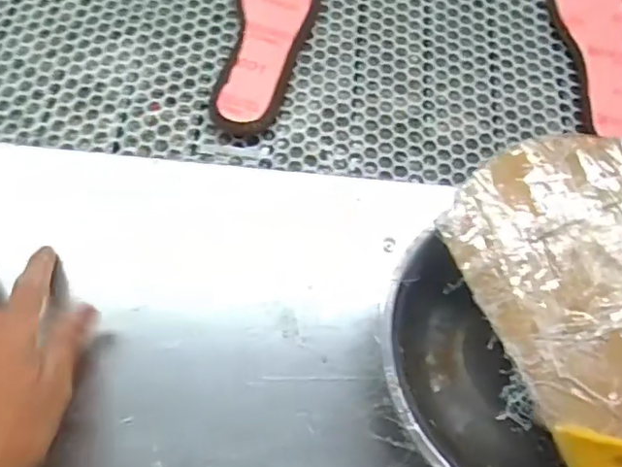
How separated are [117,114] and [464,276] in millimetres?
330

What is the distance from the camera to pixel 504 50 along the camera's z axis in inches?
21.47

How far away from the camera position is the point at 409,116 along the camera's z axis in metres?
0.509

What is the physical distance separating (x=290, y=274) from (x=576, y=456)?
239 millimetres

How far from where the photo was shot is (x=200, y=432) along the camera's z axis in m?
0.375

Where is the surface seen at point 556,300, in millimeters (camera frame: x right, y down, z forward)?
(154, 42, 348)

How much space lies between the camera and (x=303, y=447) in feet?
1.231

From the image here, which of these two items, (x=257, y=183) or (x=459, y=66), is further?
(x=459, y=66)

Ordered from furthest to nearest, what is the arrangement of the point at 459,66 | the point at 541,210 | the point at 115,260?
the point at 459,66 > the point at 115,260 > the point at 541,210

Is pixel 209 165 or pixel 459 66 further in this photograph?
pixel 459 66

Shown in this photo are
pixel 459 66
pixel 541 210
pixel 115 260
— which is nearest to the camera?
pixel 541 210

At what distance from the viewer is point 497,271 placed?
0.352m

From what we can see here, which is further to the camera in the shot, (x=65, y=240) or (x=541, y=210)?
(x=65, y=240)

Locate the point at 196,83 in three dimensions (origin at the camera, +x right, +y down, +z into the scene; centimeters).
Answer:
(-10.4, -13.7, 51.5)

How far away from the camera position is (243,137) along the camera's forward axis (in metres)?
0.494

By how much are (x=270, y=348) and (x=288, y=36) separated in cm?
29.7

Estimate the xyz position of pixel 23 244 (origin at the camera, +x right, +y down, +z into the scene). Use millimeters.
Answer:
(-214, 8, 430)

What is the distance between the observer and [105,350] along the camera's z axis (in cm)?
39.5

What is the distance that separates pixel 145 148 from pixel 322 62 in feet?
0.597

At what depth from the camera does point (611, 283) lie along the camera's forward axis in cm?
35.4

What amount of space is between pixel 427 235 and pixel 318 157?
0.153 meters

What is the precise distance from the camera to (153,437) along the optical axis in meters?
0.373

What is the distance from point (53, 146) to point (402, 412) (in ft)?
1.179
